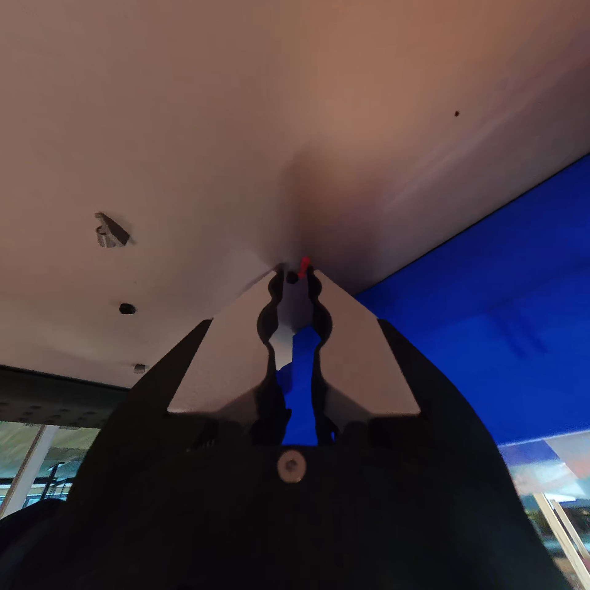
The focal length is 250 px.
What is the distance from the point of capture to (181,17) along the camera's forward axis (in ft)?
0.237

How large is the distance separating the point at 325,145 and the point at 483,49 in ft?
0.191

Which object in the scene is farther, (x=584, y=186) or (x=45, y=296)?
(x=45, y=296)

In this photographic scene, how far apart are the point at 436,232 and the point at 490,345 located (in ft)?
0.224

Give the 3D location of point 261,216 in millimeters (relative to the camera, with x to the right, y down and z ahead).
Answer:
(-17, -39, 124)

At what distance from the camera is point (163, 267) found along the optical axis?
0.143 meters

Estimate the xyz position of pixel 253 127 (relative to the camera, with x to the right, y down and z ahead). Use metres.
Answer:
(-0.016, -0.064, 0.095)

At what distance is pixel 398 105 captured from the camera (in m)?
0.094

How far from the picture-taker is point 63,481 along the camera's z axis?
3553 mm

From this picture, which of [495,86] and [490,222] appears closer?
[495,86]

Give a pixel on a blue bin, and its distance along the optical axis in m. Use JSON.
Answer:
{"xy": [478, 319], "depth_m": 0.113}

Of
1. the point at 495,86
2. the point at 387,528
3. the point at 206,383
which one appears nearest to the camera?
the point at 387,528

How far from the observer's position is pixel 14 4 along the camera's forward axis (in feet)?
0.221

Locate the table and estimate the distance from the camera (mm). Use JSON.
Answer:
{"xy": [191, 127], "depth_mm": 93}

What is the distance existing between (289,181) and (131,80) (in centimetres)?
6.3

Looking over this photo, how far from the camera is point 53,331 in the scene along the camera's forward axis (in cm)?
17.8

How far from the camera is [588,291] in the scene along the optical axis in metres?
0.091

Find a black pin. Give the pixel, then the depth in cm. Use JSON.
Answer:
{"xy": [291, 277], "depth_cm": 15.7}

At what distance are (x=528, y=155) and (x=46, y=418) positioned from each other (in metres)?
0.428

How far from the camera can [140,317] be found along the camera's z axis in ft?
0.578
